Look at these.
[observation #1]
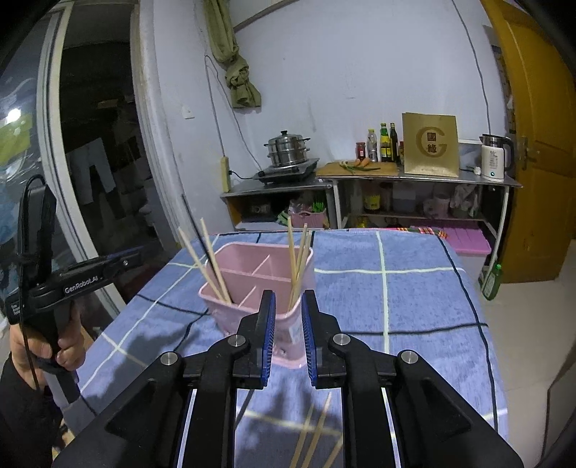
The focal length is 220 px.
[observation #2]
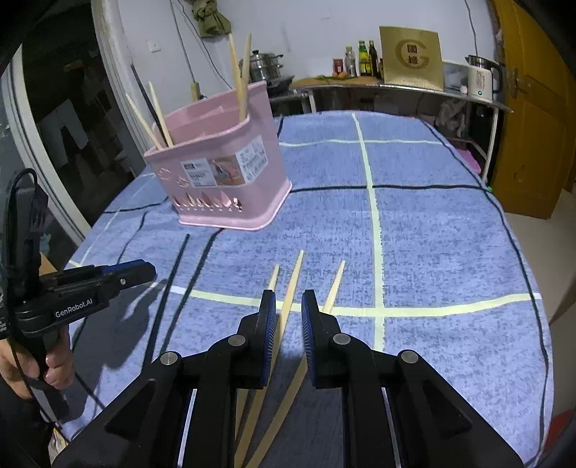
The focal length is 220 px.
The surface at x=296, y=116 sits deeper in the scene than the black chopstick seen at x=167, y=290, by 27 cm.
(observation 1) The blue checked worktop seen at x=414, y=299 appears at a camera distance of 33 cm.
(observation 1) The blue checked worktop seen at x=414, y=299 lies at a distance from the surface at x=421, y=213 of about 117 cm.
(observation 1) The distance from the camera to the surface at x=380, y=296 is 36 cm.
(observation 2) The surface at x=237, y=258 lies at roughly 21 cm from the camera.
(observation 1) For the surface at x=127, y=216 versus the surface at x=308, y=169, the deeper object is the surface at x=127, y=216.
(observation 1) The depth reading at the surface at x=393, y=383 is 6 cm.
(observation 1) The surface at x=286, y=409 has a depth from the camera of 22 cm.
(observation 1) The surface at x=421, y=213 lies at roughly 125 cm from the camera.
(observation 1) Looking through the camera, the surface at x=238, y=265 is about 35 cm away.
